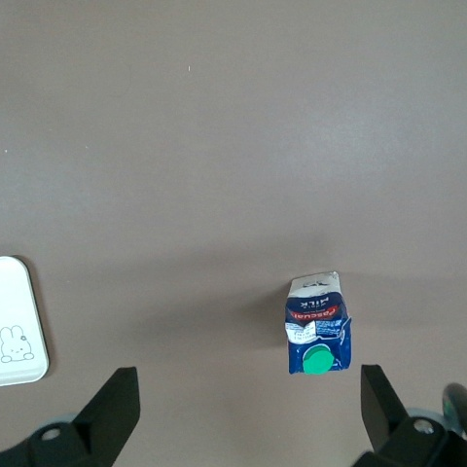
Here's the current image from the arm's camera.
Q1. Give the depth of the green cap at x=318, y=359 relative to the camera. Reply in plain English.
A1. From the lens, the green cap at x=318, y=359 is about 40.2 cm away.

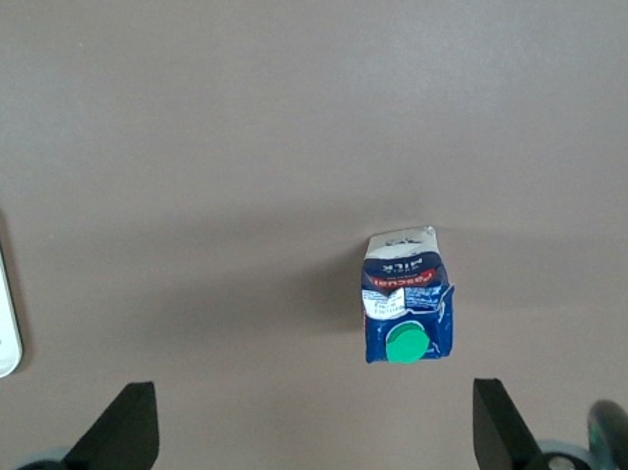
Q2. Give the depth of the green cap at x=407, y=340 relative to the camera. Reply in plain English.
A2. From the lens, the green cap at x=407, y=340 is about 40.8 cm away.

